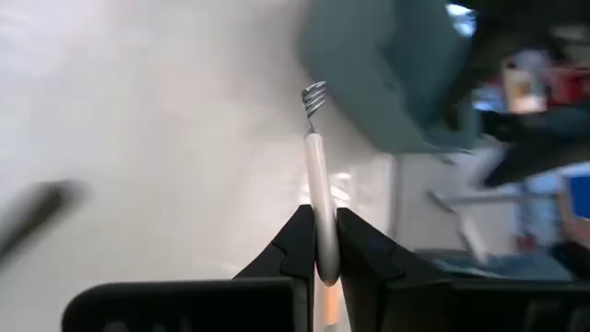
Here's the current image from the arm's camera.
### How much distance separates the camera from the white-handled fork seen at [316, 175]?
[a] 106 millimetres [b] 19 millimetres [c] 60 millimetres [d] 33 millimetres
[a]

### How much distance separates the camera from pixel [235, 32]?
[a] 178 millimetres [b] 459 millimetres [c] 286 millimetres [d] 111 millimetres
[c]

### How much distance separates the camera from pixel [378, 246]?
[a] 35 millimetres [b] 74 millimetres
[b]

### How much distance separates the camera from pixel [297, 167]?
[a] 329 millimetres [b] 961 millimetres [c] 470 millimetres [d] 672 millimetres
[a]

